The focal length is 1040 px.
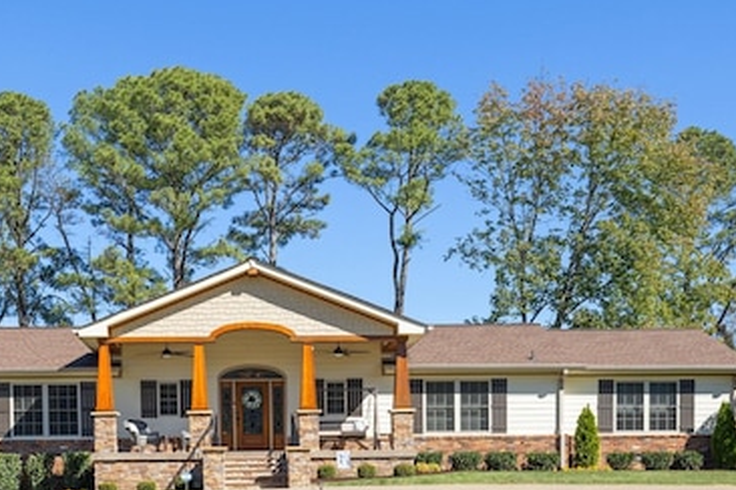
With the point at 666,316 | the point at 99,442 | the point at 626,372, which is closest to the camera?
the point at 99,442

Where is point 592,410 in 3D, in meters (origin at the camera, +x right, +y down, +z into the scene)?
(5.77, 4.29, 27.07)

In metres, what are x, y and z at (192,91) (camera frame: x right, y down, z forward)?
(-6.37, -5.56, 37.39)

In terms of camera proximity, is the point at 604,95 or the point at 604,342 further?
the point at 604,95

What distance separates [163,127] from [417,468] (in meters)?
17.5

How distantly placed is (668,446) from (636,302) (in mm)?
10042

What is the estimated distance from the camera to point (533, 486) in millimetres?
18936

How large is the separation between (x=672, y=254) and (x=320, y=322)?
1801cm

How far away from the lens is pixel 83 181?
36.8m

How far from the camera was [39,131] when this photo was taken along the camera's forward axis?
3606cm

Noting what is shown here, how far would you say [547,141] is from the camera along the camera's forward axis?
38.7 meters

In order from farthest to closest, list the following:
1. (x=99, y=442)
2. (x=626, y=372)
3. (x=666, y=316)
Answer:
(x=666, y=316) → (x=626, y=372) → (x=99, y=442)

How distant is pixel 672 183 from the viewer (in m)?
38.1

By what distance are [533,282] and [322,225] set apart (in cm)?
827

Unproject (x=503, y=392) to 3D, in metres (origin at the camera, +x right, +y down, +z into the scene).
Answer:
(3.49, 3.82, 26.94)

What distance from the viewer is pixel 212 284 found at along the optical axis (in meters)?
23.7

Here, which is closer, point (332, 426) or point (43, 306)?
point (332, 426)

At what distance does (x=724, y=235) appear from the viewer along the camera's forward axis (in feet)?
149

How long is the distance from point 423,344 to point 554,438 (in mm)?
4182

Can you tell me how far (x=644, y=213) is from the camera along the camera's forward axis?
38464 mm

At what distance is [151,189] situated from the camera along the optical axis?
120ft

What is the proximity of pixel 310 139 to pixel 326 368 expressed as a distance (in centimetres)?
1532
